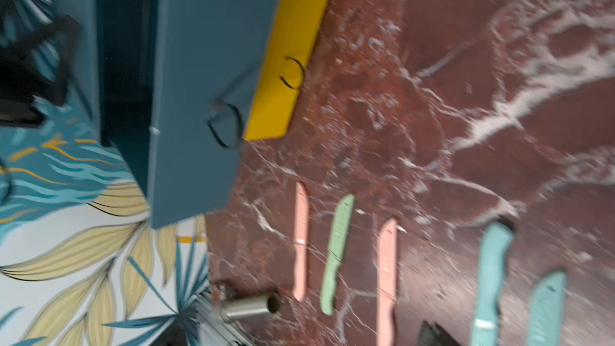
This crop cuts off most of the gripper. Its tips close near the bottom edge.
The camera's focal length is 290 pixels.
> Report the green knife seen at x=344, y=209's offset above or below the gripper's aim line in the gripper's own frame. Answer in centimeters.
Down by 10.5 cm.
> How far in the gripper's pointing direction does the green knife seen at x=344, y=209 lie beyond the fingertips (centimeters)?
About 23.8 cm.
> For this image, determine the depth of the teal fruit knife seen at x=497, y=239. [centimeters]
About 24.0 cm.
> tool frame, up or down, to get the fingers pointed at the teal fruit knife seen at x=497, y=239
Down.
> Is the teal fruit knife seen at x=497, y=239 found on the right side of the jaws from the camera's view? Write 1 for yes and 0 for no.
1
